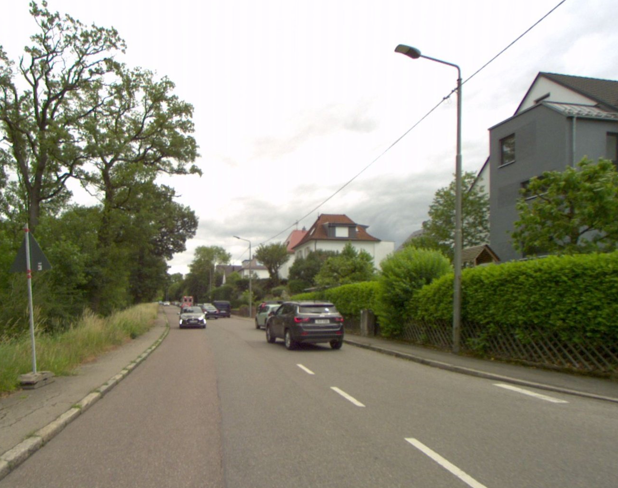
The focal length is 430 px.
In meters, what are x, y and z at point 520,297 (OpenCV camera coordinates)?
(4.59, 1.28, 10.93)

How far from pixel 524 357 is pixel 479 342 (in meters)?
1.42

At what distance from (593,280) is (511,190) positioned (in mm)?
16294

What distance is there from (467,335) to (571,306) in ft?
10.6

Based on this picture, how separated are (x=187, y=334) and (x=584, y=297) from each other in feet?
57.1

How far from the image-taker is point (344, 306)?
2186cm

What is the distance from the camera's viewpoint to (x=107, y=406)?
644cm

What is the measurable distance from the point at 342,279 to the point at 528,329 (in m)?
14.4

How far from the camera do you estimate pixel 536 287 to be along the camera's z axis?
414 inches

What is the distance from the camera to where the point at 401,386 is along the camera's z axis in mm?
8744

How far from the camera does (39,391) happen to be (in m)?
6.60

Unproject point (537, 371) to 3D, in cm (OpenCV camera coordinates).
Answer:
(465, 275, 1004)

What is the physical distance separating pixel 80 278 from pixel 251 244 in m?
26.6

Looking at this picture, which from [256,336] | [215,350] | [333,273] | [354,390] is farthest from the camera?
[333,273]

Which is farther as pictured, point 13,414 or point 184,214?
point 184,214

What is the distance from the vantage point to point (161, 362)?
11760 millimetres

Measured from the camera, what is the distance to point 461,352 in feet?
40.6

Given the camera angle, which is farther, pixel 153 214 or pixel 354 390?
pixel 153 214

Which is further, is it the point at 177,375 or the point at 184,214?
the point at 184,214

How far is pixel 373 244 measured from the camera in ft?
199

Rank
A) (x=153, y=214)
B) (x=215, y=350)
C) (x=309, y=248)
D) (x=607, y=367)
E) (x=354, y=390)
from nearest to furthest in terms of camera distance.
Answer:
(x=354, y=390), (x=607, y=367), (x=215, y=350), (x=153, y=214), (x=309, y=248)

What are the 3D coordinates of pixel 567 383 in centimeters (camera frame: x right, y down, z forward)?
(485, 275, 929)

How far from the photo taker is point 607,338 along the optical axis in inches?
360
